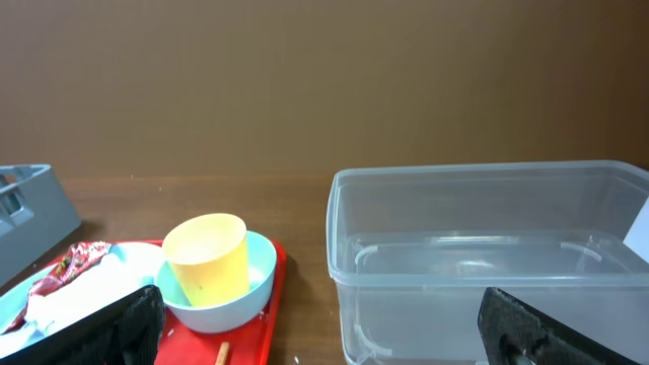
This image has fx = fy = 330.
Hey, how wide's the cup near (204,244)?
6.4 cm
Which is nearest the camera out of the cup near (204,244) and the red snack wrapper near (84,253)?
the cup
